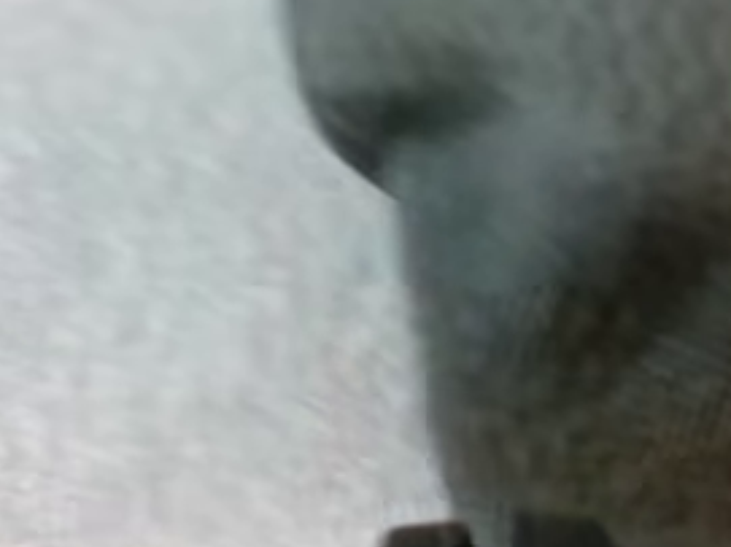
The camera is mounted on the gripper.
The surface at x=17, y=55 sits 23 centimetres from the camera.
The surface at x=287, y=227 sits 22 centimetres from the camera.
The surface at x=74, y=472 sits 23 centimetres from the camera.
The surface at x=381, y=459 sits 22 centimetres from the camera.
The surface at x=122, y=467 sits 23 centimetres from the camera.
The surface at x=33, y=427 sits 23 centimetres from the camera.
